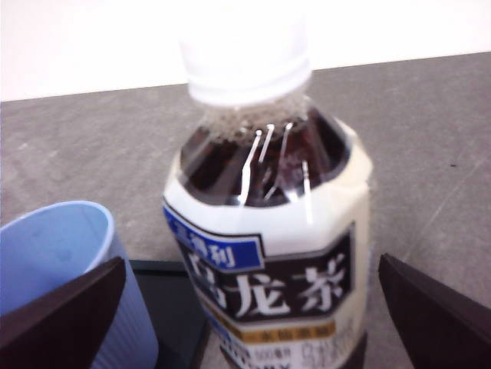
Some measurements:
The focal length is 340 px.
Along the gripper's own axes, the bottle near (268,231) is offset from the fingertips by 0.00 meters to the right, 0.03 meters up and 0.03 meters back.
